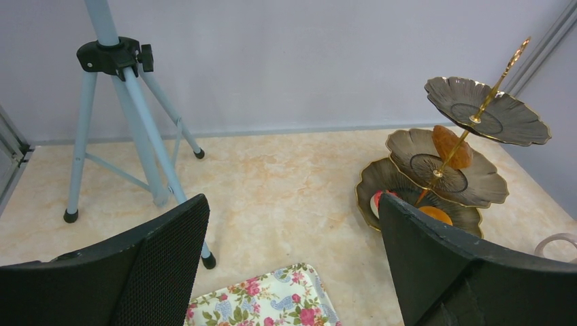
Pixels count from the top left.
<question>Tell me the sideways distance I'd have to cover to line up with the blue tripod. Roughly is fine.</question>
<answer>The lateral shift required before the jaws line up with the blue tripod is 18 cm left.</answer>
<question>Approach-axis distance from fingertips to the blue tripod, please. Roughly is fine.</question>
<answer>Only counting the approach direction, the blue tripod is forward of the fingertip plane by 19 cm.</answer>
